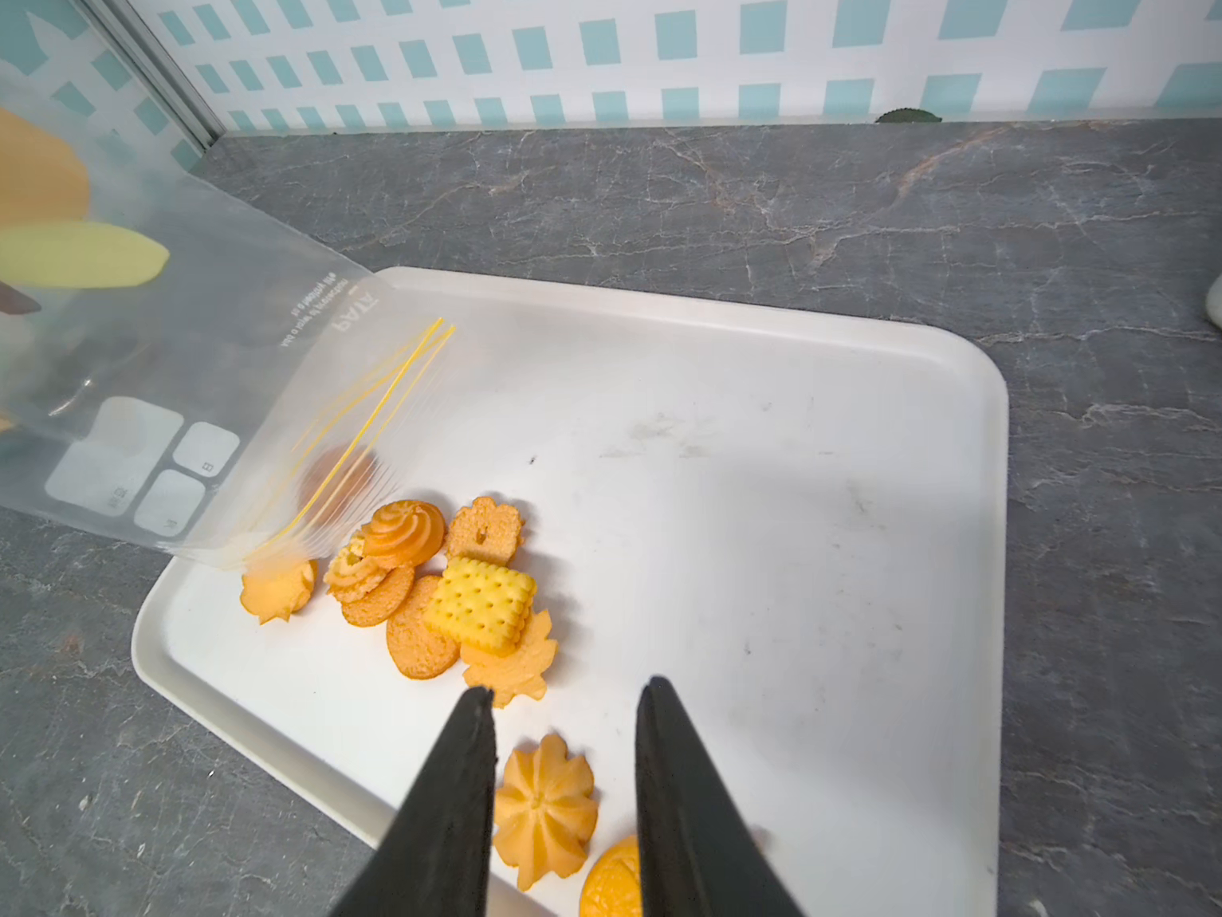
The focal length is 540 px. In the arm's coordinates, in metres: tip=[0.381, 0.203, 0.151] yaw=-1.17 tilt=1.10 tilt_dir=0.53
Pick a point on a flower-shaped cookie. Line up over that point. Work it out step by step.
Flower-shaped cookie: pixel (544, 808)
Spot straight below the gripper: (654, 787)
Offset right in the picture: about -0.040 m
Offset up in the picture: about -0.006 m
Picture right, in the arm's axes = (cos(yaw), sin(yaw)) = (cos(-1.17), sin(-1.17)) = (0.390, -0.921)
Picture up, in the arm's axes = (-sin(yaw), cos(yaw)) = (0.921, 0.390)
Move = offset right * picture right + offset up * picture up = -0.040 * (0.390, -0.921) + (-0.006) * (0.921, 0.390) = (-0.021, 0.035) m
Goal = tip + move = (0.381, 0.203) + (-0.021, 0.035) = (0.360, 0.238) m
Length of the move = sqrt((-0.021)^2 + 0.035^2) = 0.041 m
Already lined up (within 0.02 m)? 0.041 >= 0.02, so no
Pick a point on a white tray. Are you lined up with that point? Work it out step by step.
White tray: pixel (800, 497)
Spot straight below the gripper: (654, 787)
Offset right in the picture: about 0.076 m
Offset up in the picture: about 0.102 m
Picture right, in the arm's axes = (cos(yaw), sin(yaw)) = (cos(-1.17), sin(-1.17)) = (0.390, -0.921)
Picture up, in the arm's axes = (-sin(yaw), cos(yaw)) = (0.921, 0.390)
Move = offset right * picture right + offset up * picture up = 0.076 * (0.390, -0.921) + 0.102 * (0.921, 0.390) = (0.124, -0.030) m
Goal = tip + move = (0.381, 0.203) + (0.124, -0.030) = (0.505, 0.173) m
Length of the move = sqrt(0.124^2 + (-0.030)^2) = 0.128 m
Lined up (within 0.02 m)? 0.128 >= 0.02, so no
